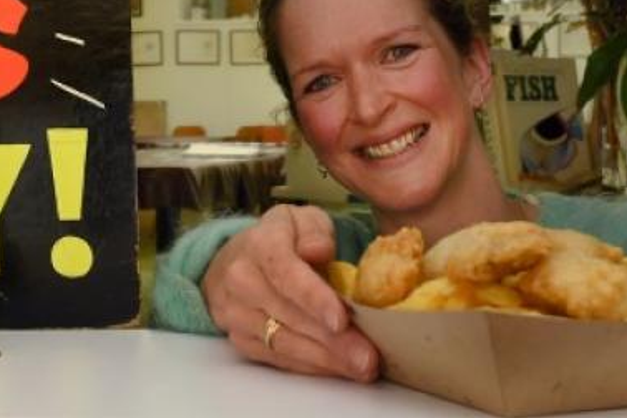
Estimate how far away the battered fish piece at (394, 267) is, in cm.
83.2
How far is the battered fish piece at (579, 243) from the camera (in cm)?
78.6
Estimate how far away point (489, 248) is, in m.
0.777
